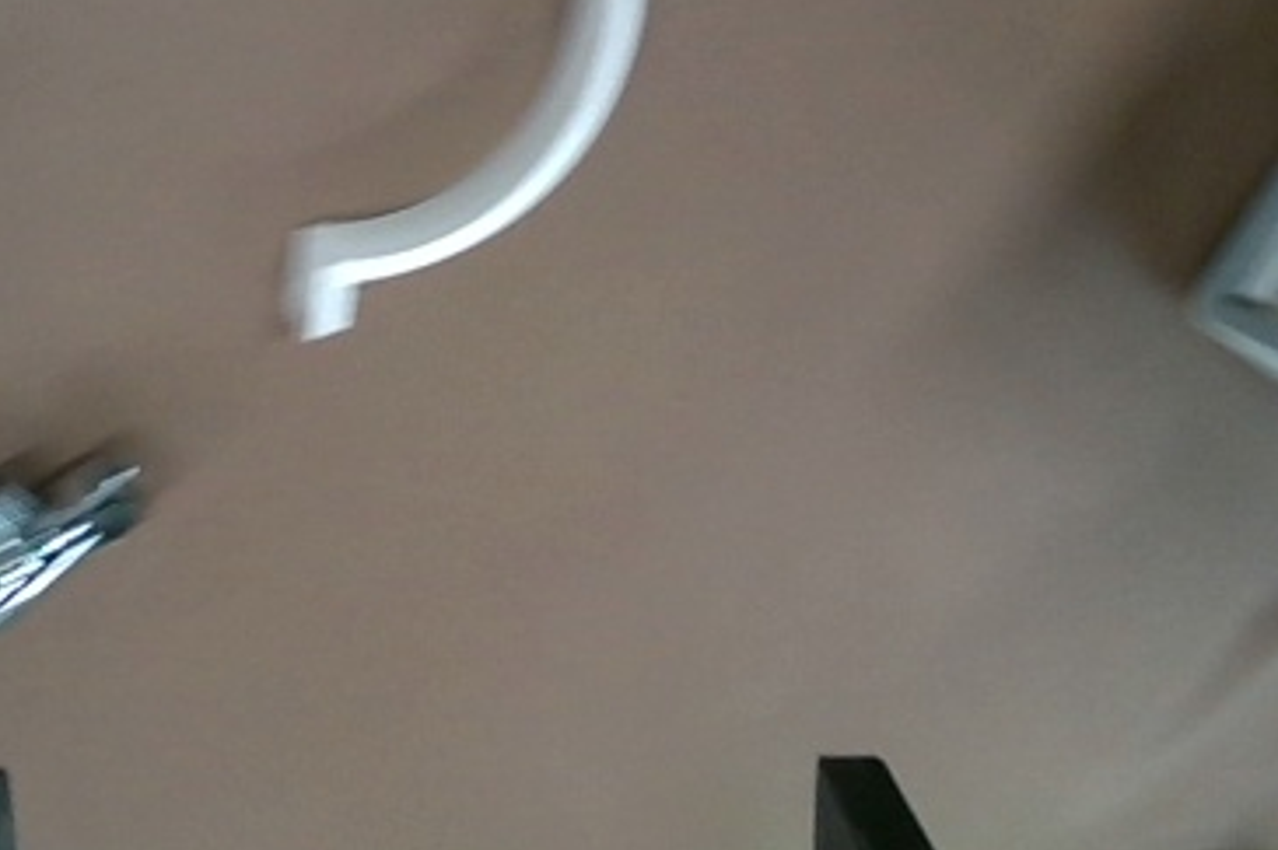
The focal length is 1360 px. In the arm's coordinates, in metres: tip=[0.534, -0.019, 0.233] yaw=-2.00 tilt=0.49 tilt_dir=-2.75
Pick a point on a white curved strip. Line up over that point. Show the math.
White curved strip: at (337, 257)
Spot straight below the gripper: (143, 179)
Error right in the picture ≈ 0.050 m
Error up in the picture ≈ -0.027 m
Picture right, in the arm's axes = (cos(yaw), sin(yaw)) = (cos(-2.00), sin(-2.00)) = (-0.416, -0.909)
Picture up, in the arm's axes = (-sin(yaw), cos(yaw)) = (0.909, -0.416)
Move = error right × picture right + error up × picture up = 0.050 × (-0.416, -0.909) + (-0.027) × (0.909, -0.416) = (-0.045, -0.034) m
Goal = tip + move = (0.534, -0.019) + (-0.045, -0.034) = (0.489, -0.053) m
Distance to move = √((-0.045)² + (-0.034)²) = 0.056 m
Lined up before the move (within 0.02 m)? 0.056 ≥ 0.02, so no
